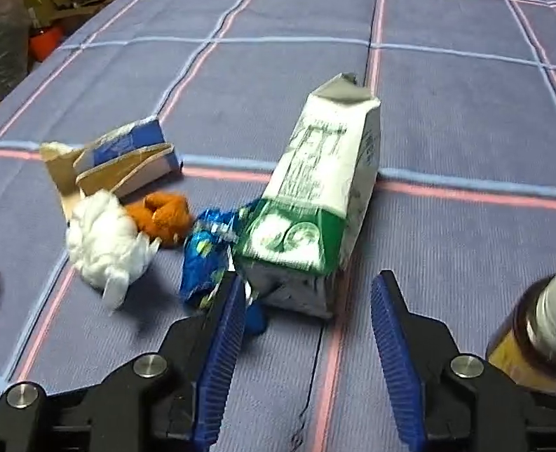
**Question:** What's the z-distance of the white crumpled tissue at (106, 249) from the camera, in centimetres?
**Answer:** 18.3 cm

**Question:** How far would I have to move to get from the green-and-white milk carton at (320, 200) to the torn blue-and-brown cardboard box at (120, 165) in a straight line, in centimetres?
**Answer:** 13.5 cm

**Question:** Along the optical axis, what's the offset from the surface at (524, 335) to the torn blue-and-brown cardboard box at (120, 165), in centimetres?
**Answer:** 11.1 cm

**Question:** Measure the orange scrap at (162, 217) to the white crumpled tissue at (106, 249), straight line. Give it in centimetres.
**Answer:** 4.3 cm

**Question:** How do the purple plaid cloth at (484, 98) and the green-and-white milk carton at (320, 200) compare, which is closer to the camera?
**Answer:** the green-and-white milk carton

